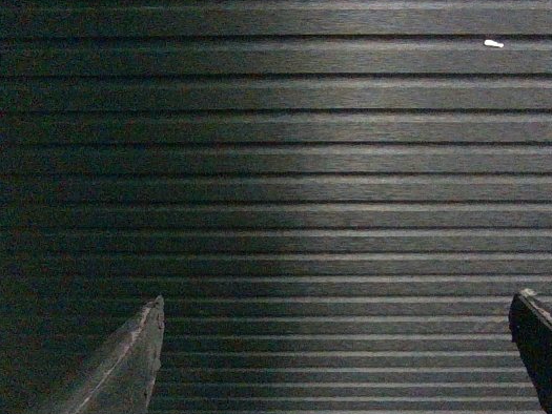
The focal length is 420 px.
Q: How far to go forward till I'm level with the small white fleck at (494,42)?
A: 7.6 in
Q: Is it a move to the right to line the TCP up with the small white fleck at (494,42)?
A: yes
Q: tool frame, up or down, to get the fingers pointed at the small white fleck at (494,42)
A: up
